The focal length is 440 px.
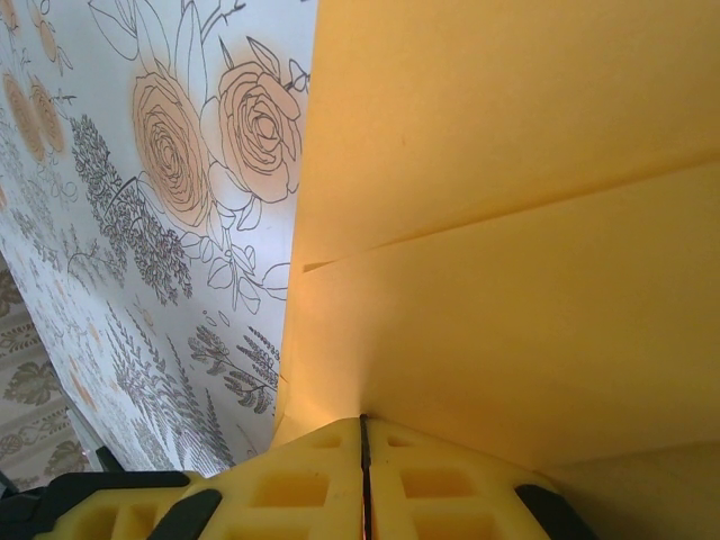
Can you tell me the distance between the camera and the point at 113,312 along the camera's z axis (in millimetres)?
218

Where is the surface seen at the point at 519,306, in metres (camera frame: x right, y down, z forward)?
(0.021, 0.005, 0.058)

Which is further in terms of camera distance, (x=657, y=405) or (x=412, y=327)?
(x=412, y=327)

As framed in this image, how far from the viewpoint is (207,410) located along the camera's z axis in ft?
0.55

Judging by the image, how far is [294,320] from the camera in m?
0.10

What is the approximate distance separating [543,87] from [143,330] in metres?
0.19

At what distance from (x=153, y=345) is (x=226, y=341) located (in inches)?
3.03

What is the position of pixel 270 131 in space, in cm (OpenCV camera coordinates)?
(-1.7, -2.5, 8.0)

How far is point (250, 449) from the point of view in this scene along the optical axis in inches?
5.92

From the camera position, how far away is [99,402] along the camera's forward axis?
37.7 centimetres

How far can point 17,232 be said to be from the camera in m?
0.35

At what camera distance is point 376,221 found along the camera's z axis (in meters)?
0.07

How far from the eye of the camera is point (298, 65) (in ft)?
0.23

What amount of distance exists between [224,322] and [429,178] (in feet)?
0.28

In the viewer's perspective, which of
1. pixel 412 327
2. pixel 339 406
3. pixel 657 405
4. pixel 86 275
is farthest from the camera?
pixel 86 275

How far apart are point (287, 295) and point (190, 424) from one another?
129 mm

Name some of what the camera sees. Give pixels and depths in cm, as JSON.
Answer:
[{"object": "paper", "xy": [506, 225], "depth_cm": 5.5}]

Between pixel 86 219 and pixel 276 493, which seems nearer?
pixel 276 493
